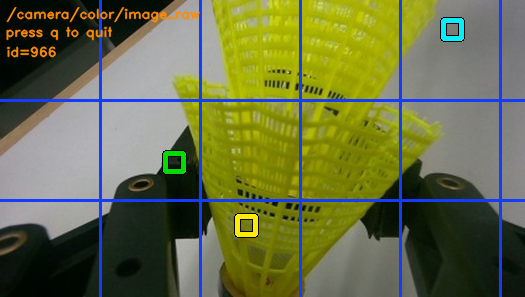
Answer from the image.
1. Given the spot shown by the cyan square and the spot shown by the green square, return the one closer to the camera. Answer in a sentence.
The spot shown by the green square is closer.
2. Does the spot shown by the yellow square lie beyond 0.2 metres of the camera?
no
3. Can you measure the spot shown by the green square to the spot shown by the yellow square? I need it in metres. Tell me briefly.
Close to 0.031 metres.
